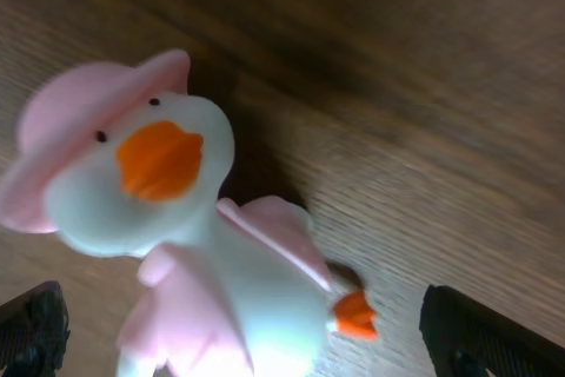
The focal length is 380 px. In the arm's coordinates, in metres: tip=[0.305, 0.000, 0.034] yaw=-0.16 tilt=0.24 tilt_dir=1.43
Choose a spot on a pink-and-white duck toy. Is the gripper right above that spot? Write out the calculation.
Pink-and-white duck toy: pixel (112, 180)
Where the gripper would land: (247, 303)
Offset right in the image ≈ -0.031 m
Offset up in the image ≈ 0.033 m
Image right, in the arm's axes = (cos(yaw), sin(yaw)) = (cos(-0.16), sin(-0.16)) = (0.987, -0.159)
Image up, in the arm's axes = (-sin(yaw), cos(yaw)) = (0.159, 0.987)
Move = offset right × image right + offset up × image up = -0.031 × (0.987, -0.159) + 0.033 × (0.159, 0.987) = (-0.025, 0.038) m
Target = tip + move = (0.305, 0.000) + (-0.025, 0.038) = (0.280, 0.038) m
Length of the move = √((-0.025)² + 0.038²) = 0.045 m
Lined up (within 0.02 m)? 0.045 ≥ 0.02, so no
